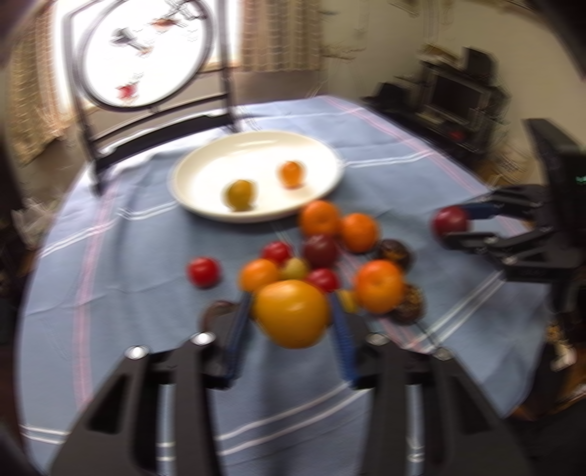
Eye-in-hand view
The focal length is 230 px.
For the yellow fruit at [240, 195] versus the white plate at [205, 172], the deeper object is the white plate.
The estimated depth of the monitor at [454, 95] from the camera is 91.5 centimetres.
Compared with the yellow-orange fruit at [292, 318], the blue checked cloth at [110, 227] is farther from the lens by 16.4 centimetres.
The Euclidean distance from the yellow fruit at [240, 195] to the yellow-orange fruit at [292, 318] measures 19.0 centimetres.
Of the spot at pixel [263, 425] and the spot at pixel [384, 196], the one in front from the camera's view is the spot at pixel [263, 425].
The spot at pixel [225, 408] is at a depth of 13.2 centimetres.
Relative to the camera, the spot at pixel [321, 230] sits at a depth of 23.1 centimetres.
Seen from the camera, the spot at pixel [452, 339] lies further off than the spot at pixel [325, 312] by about 5.1 centimetres.
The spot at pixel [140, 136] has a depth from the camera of 38.2 centimetres.
